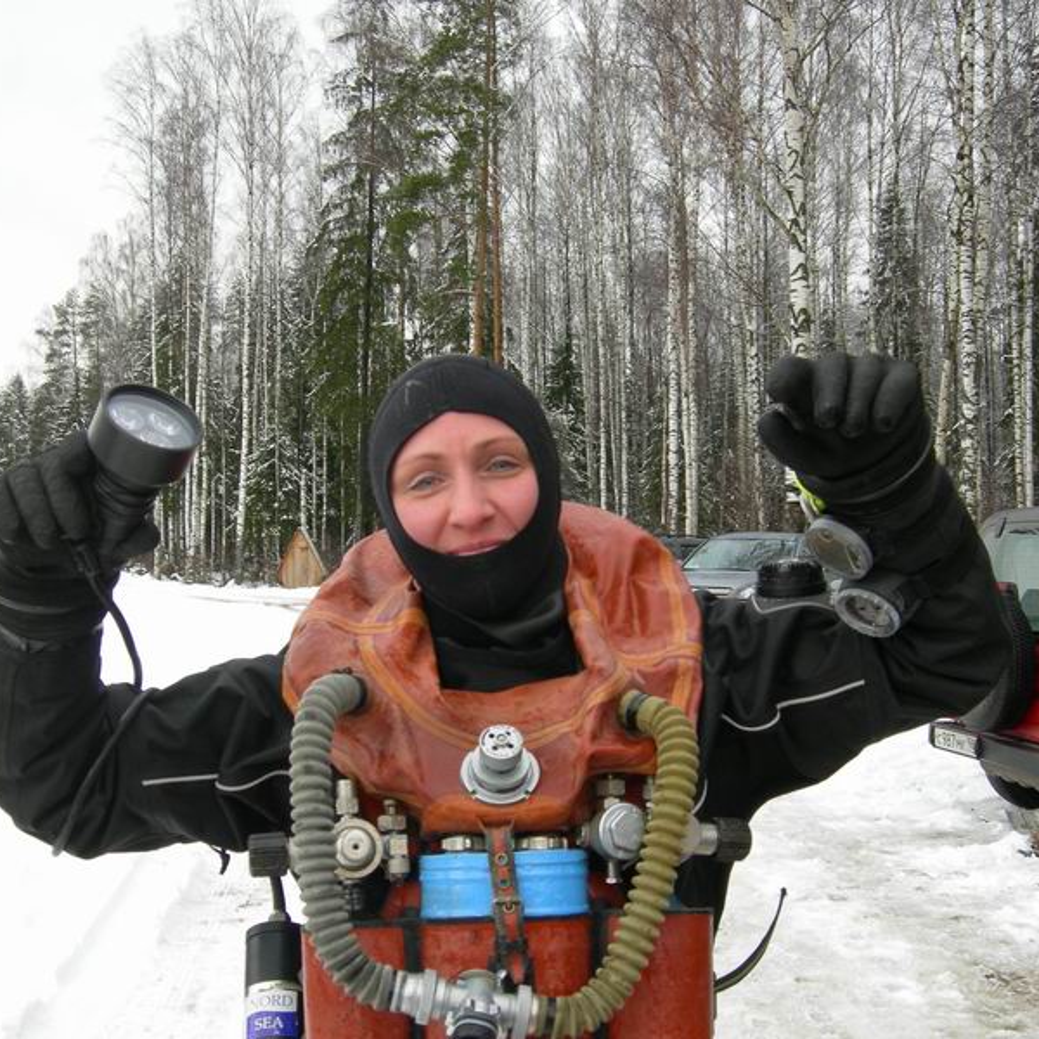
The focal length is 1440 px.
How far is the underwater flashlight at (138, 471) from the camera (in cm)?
113.0
